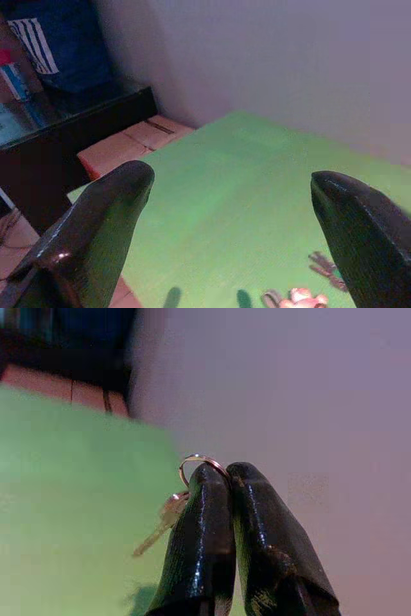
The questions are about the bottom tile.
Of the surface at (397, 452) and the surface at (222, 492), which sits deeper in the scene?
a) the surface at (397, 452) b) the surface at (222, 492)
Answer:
a) the surface at (397, 452)
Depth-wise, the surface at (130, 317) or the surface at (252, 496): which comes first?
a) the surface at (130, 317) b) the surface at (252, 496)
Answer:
b) the surface at (252, 496)
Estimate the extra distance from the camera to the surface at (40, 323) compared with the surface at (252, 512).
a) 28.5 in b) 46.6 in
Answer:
a) 28.5 in
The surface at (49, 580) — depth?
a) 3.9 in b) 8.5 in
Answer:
b) 8.5 in
